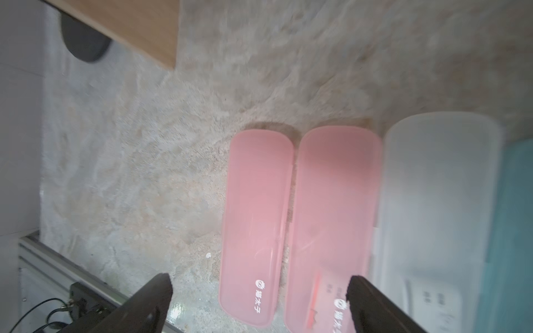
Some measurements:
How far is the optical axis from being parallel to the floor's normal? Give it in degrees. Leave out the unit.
18

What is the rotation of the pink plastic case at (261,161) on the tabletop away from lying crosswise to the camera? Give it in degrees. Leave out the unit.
84

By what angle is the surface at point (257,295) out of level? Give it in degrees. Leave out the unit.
1

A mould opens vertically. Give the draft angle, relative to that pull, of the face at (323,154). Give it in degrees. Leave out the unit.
73

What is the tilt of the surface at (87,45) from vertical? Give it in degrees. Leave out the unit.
82

